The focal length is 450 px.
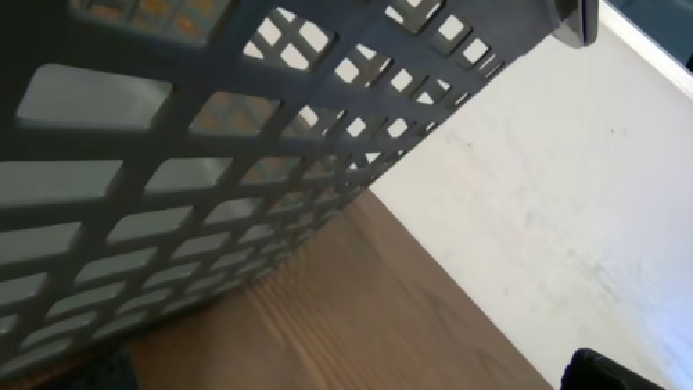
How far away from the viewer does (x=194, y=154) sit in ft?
0.379

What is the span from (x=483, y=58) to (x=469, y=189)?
42.9 cm

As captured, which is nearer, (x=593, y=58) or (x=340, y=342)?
(x=340, y=342)

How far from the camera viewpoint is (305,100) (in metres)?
0.129

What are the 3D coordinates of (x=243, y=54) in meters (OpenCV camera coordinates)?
(-0.022, -0.029, 0.095)

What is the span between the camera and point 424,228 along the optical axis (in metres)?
0.636

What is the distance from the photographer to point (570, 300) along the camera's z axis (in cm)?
56.6

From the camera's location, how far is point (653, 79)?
1.659ft

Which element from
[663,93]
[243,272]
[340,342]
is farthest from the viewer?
[663,93]

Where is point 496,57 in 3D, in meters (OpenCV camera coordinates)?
(0.066, -0.061, 0.201)

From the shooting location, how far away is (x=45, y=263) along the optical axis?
0.115m

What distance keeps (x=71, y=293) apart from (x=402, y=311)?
372mm

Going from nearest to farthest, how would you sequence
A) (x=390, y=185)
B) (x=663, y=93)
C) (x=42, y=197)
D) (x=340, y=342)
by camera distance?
(x=42, y=197)
(x=340, y=342)
(x=663, y=93)
(x=390, y=185)

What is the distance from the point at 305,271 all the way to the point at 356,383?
11.1 cm

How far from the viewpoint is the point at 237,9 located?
8.4 centimetres

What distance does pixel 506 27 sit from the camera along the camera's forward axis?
17.7cm

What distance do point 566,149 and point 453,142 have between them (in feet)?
0.450

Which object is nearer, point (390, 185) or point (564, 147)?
point (564, 147)

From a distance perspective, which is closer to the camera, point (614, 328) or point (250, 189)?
point (250, 189)

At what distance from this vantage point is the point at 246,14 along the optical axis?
0.087 m

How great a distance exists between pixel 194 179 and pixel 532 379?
56.0 cm

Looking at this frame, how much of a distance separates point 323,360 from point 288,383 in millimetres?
44

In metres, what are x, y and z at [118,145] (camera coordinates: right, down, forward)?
(-0.048, -0.010, 0.094)
